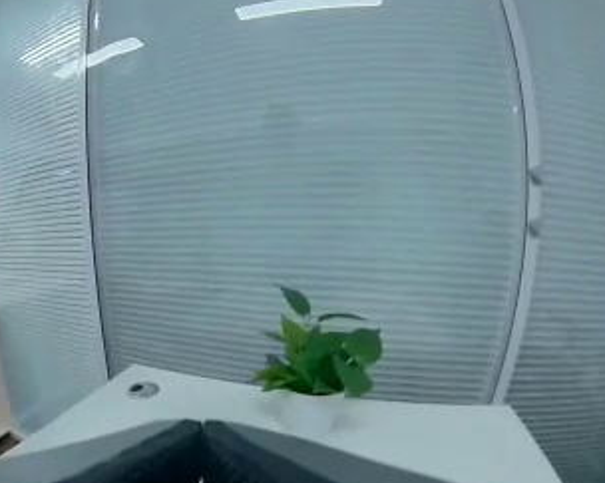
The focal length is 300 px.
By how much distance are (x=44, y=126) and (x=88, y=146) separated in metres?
0.22

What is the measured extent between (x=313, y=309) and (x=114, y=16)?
0.98 metres

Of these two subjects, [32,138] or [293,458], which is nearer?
[293,458]

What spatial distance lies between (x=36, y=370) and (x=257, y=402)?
38.98 inches

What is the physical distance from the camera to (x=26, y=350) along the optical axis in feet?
2.58

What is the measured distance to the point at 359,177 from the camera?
664 mm

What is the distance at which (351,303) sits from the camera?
687 millimetres

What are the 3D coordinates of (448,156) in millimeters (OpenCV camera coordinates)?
(314, -180, 649)

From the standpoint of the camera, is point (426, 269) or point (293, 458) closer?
point (293, 458)

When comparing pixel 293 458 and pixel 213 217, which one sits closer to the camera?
pixel 293 458

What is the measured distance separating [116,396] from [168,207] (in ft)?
1.52

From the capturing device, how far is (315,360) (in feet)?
1.40

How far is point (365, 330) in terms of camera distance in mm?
456

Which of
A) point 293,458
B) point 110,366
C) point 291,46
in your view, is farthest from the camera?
point 110,366

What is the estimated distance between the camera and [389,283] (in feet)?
2.22

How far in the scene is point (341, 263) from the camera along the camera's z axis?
0.68m

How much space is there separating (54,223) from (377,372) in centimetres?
100.7

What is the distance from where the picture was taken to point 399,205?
664mm

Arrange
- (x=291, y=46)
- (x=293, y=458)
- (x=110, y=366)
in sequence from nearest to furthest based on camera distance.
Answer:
(x=293, y=458)
(x=291, y=46)
(x=110, y=366)

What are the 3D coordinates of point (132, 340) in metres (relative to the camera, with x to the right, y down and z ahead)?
(-0.479, 0.290, 0.739)

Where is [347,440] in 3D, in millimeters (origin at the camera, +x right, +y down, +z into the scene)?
(86, 302, 425)

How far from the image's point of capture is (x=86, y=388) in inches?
30.16

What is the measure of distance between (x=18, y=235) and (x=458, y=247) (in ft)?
4.27
